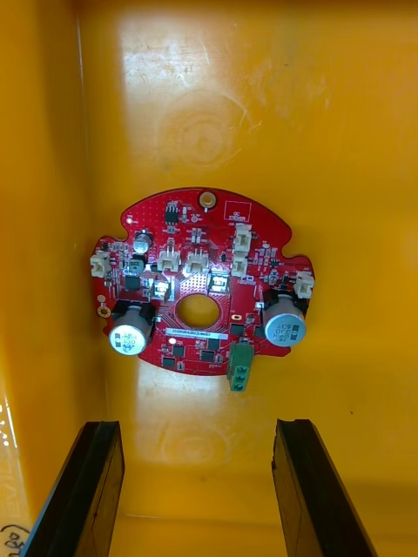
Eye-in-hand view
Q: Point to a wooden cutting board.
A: I can't spot any wooden cutting board.
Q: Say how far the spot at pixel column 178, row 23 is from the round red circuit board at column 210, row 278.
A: As the crow flies, the spot at pixel column 178, row 23 to the round red circuit board at column 210, row 278 is 9.4 cm.
